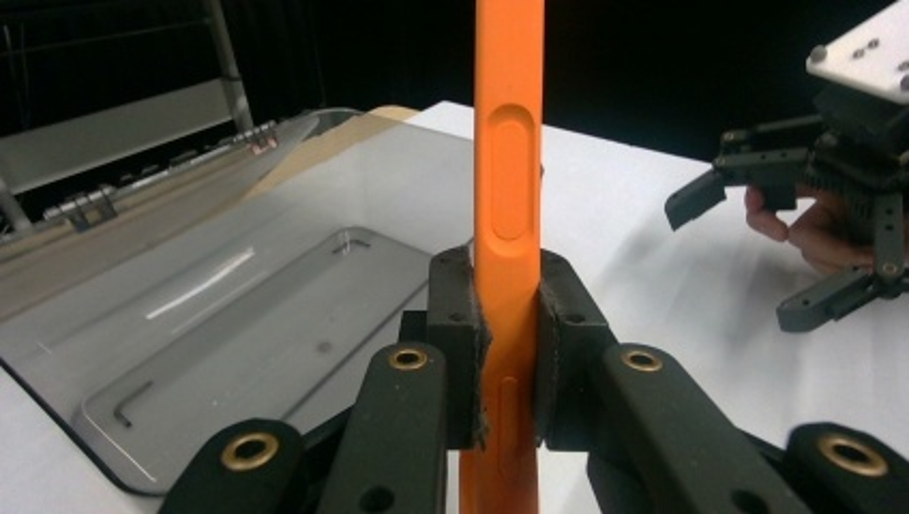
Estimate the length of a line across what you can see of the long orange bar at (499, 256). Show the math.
Real span ≈ 1.2 cm
Opposite edges: (473, 256), (538, 257)
Span in the image = √((538 − 473)² + (257 − 256)²) = 65 px
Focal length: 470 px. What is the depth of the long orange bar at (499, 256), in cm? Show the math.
Depth = focal length × real span ÷ span in the image = 470 × 1.2 ÷ 65 = 8.7 cm
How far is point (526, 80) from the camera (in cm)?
8.6
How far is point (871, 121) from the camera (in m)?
0.226
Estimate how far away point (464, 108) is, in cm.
59.3
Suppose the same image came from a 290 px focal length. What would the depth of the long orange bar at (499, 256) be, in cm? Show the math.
Depth = focal length × real span ÷ span in the image = 290 × 1.2 ÷ 65 = 5.4 cm
